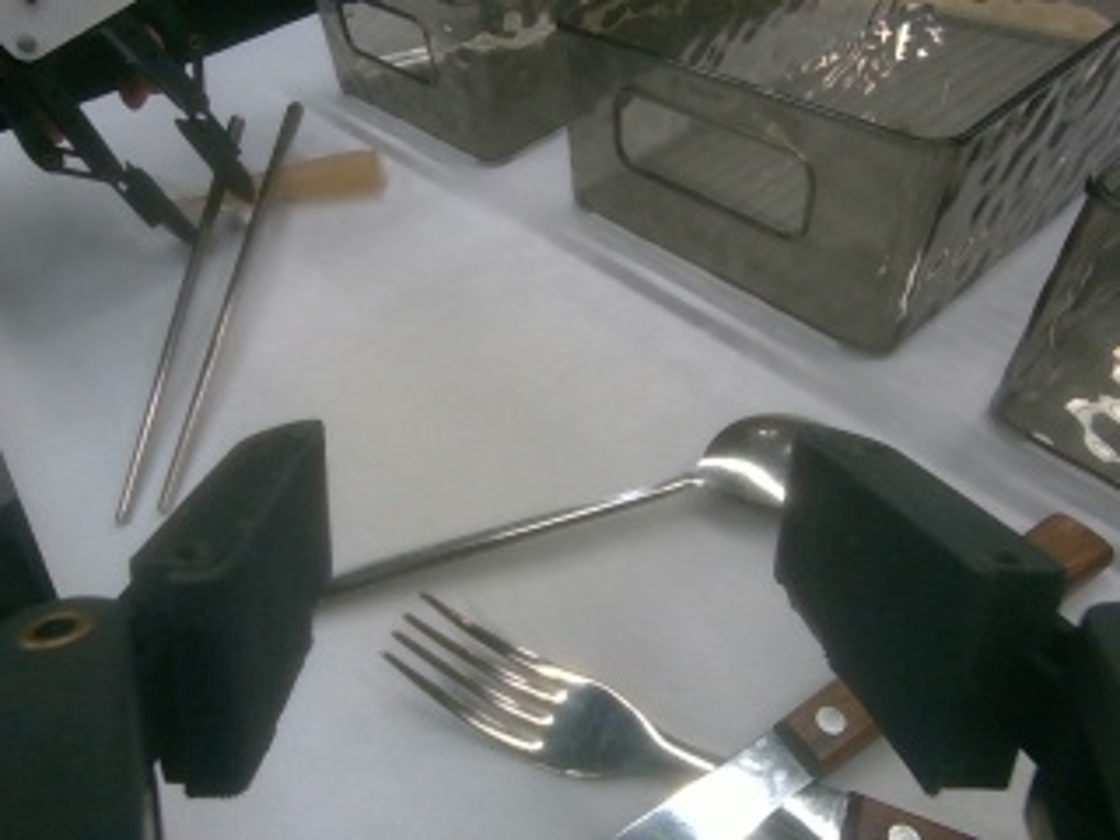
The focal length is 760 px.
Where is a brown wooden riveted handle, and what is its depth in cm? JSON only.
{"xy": [827, 726], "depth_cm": 16.3}
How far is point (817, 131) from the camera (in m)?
0.21
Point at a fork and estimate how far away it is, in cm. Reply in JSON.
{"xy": [554, 715], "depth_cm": 18.3}
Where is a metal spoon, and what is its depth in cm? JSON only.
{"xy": [740, 467], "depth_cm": 21.4}
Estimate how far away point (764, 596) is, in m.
0.20
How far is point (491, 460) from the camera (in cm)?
24.2
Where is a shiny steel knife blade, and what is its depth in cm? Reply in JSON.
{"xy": [757, 799], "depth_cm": 15.8}
